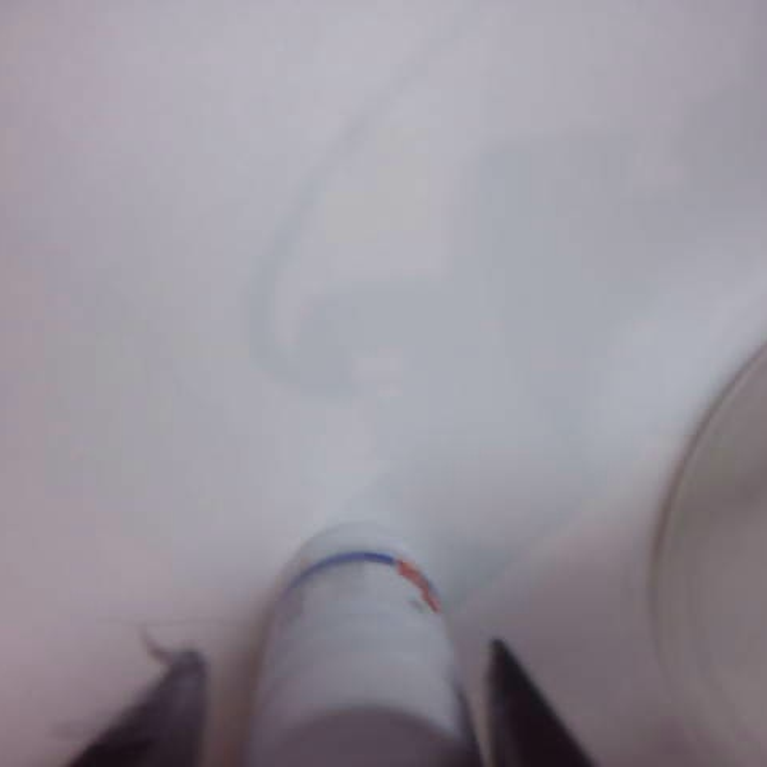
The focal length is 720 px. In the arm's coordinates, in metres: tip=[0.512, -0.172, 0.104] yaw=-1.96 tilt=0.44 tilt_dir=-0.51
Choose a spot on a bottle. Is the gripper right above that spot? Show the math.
Bottle: at (363, 631)
Going straight down, the gripper lands at: (345, 675)
Offset right in the picture ≈ 0.002 m
Offset up in the picture ≈ 0.003 m
Picture right, in the arm's axes = (cos(yaw), sin(yaw)) = (cos(-1.96), sin(-1.96)) = (-0.379, -0.925)
Picture up, in the arm's axes = (-sin(yaw), cos(yaw)) = (0.925, -0.379)
Move = offset right * picture right + offset up * picture up = 0.002 * (-0.379, -0.925) + 0.003 * (0.925, -0.379) = (0.002, -0.003) m
New position = tip + move = (0.512, -0.172) + (0.002, -0.003) = (0.514, -0.175) m
Length of the move = sqrt(0.002^2 + (-0.003)^2) = 0.004 m
Lined up (within 0.02 m)? 0.004 < 0.02, so yes
